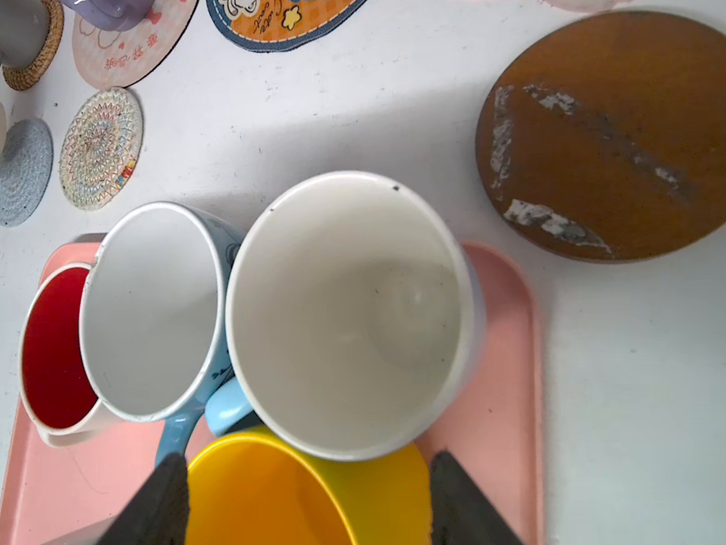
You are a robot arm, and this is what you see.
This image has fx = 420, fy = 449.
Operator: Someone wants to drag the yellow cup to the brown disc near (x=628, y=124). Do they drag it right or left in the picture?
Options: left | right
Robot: right
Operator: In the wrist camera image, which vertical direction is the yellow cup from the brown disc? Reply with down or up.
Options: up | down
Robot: down
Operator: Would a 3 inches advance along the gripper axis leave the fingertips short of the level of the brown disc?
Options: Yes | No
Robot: Yes
